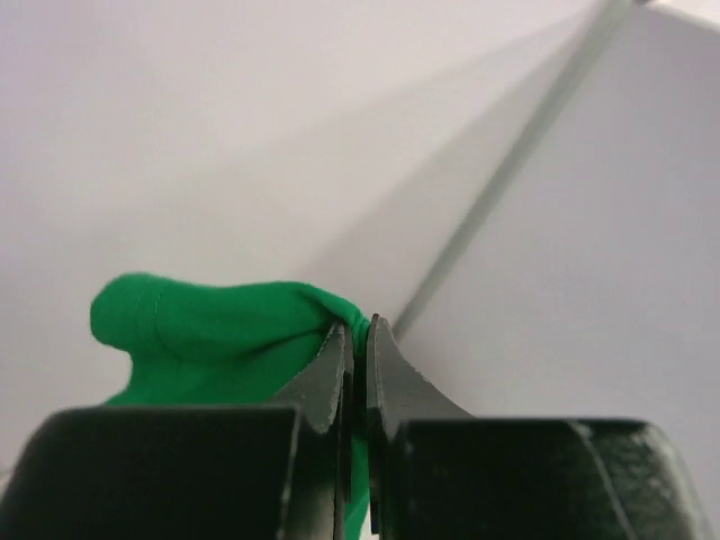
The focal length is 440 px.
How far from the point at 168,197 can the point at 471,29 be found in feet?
1.45

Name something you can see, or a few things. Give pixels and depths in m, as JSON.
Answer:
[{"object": "green cloth", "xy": [214, 332], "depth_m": 0.153}]

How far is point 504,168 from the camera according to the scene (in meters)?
0.88

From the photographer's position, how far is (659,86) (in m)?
0.72

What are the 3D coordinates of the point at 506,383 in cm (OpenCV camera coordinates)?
(28.4, 22.4, 88.6)

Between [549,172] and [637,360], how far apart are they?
366 millimetres

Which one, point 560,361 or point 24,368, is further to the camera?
point 560,361

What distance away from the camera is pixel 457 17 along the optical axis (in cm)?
55.2

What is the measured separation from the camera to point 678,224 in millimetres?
700

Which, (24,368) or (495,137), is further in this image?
(495,137)

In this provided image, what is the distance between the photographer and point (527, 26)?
64.9 centimetres

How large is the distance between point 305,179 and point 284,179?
34 millimetres

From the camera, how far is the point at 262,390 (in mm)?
157

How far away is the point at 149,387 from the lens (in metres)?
0.16

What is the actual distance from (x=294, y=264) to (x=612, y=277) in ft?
1.79

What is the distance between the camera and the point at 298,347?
0.15 metres

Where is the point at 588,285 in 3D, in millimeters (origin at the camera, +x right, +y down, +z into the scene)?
(398, 24, 784)

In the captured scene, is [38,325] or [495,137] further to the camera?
[495,137]
